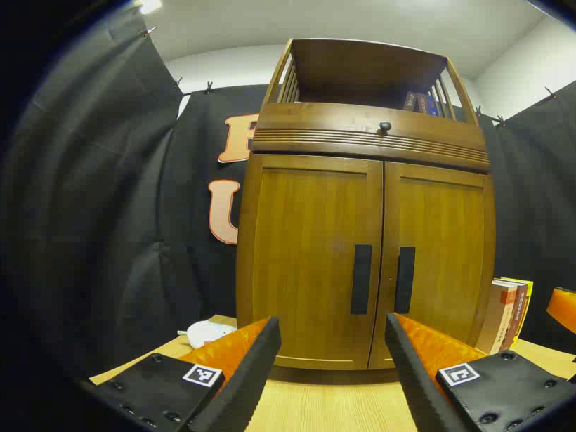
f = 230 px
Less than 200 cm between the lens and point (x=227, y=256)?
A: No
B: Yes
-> B
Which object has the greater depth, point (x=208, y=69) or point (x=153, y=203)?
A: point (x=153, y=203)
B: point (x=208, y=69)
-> B
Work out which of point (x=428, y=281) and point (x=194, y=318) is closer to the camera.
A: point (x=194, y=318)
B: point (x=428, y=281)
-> B
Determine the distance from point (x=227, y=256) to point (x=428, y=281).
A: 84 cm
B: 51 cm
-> A
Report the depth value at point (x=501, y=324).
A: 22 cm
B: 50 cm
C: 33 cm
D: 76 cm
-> C
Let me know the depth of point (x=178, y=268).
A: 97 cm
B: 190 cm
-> A
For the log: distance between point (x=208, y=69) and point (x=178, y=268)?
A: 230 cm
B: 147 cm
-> B
